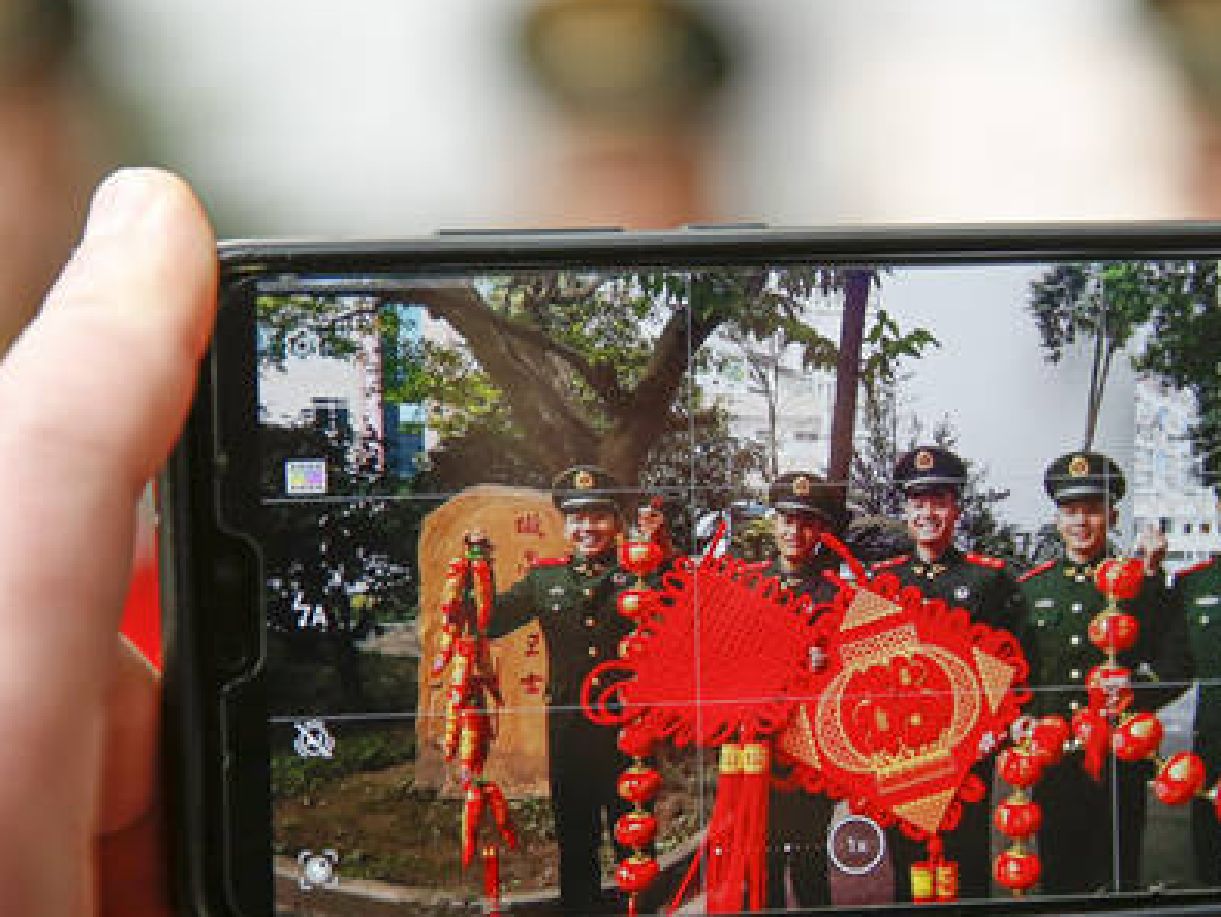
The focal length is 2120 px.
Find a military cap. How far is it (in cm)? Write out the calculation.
Position in the image: (624, 48)
Edge pixels: (519, 29), (732, 63)
Size in the image = sqrt((732 - 519)^2 + (63 - 29)^2) = 216 px
Actual size ≈ 27.4 cm
Distance from the camera = focal length * actual size / size in the image = 2120 * 27.4 / 216 = 268.9 cm
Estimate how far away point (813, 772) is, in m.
1.107
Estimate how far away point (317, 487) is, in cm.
107.4
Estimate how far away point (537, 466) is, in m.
1.086
